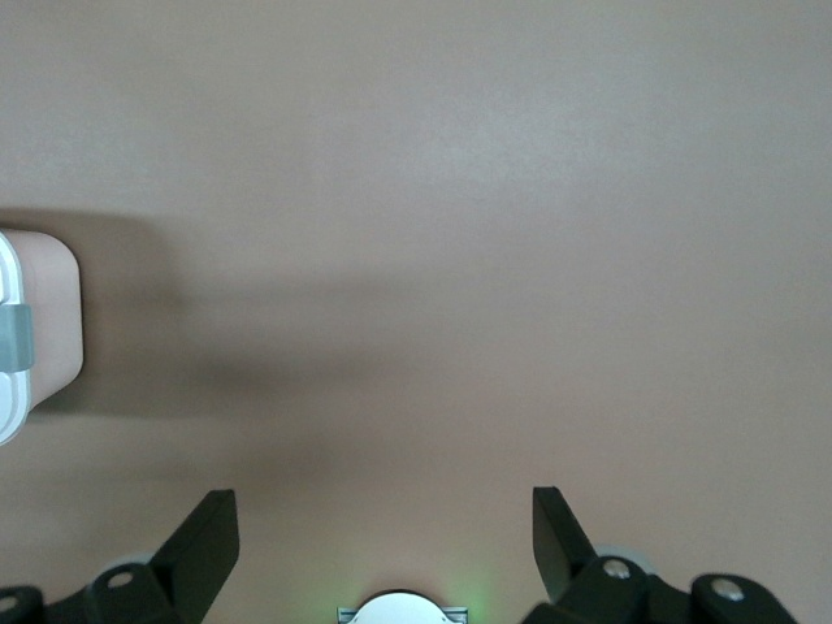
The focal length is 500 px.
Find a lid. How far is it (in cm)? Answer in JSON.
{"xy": [16, 315], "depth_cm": 48.7}
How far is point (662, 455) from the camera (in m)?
0.655
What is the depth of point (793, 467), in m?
0.656
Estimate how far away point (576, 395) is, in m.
0.640
